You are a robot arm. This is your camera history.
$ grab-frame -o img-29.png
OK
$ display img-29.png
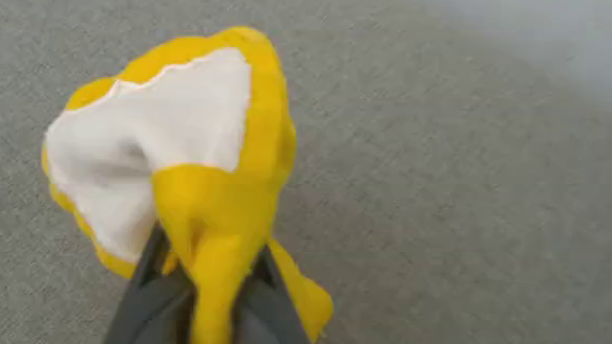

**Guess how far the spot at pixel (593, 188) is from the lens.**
about 27.3 centimetres

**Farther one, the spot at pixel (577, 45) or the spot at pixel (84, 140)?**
the spot at pixel (577, 45)

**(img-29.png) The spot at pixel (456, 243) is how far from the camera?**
about 23.8 centimetres

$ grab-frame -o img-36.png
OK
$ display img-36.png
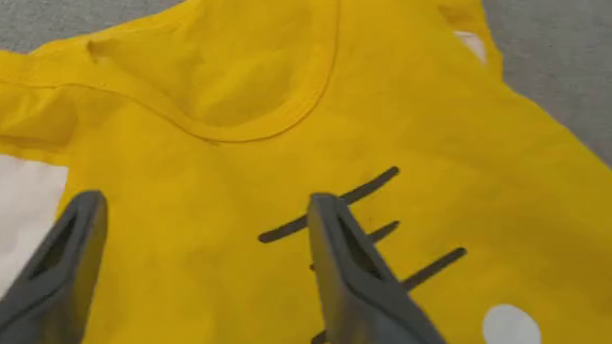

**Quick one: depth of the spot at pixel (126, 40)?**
about 20.9 centimetres

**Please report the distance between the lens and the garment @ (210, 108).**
about 20.9 centimetres

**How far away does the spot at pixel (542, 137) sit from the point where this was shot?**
about 20.8 centimetres

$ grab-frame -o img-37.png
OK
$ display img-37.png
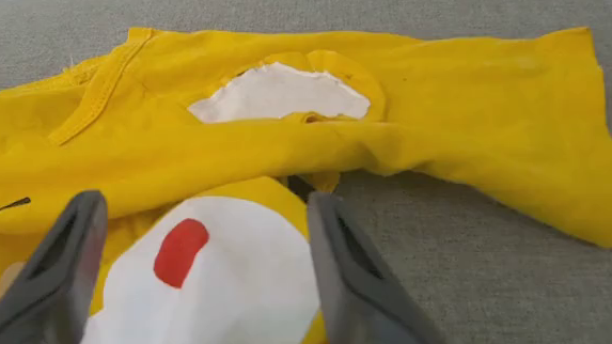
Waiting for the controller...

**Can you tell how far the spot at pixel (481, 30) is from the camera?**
about 27.6 centimetres

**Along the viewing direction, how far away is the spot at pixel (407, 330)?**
about 8.4 centimetres

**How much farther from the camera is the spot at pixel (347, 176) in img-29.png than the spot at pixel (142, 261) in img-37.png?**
8.8 centimetres

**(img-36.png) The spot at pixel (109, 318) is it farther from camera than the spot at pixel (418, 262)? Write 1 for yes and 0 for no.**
0

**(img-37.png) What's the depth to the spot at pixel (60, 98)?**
about 23.3 centimetres

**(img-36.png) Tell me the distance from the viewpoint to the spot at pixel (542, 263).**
about 19.9 centimetres

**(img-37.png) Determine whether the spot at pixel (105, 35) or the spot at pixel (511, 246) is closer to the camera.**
the spot at pixel (511, 246)

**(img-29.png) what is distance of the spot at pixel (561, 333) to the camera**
about 22.8 centimetres

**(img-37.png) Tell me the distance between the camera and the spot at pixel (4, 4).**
about 33.2 centimetres

